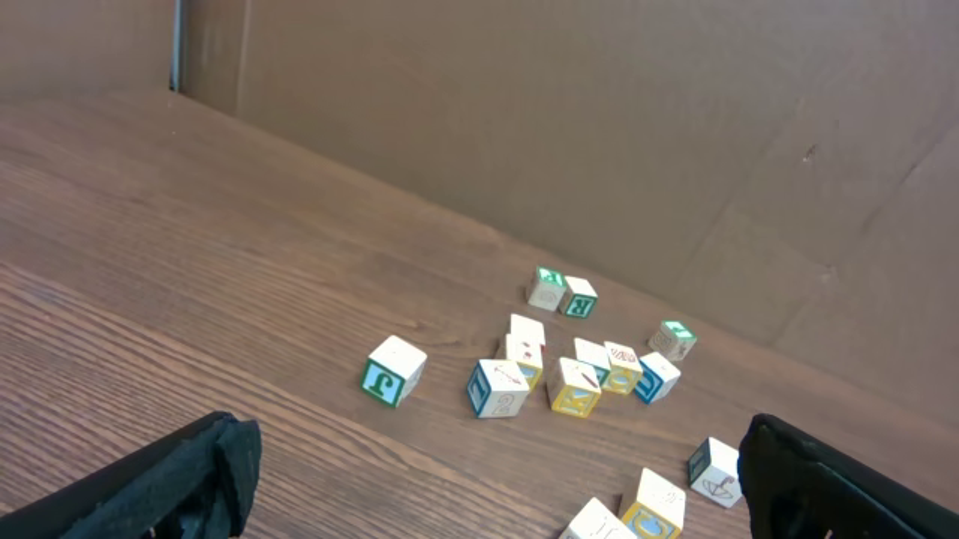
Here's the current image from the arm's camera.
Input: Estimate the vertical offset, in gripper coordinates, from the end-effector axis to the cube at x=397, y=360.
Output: Down by 0.118 metres
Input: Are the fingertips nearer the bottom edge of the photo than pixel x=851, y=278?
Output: Yes
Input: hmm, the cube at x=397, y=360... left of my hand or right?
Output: Left
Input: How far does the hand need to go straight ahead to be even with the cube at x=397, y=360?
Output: 0.186 metres
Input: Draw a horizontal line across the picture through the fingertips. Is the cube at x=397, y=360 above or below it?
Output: Above
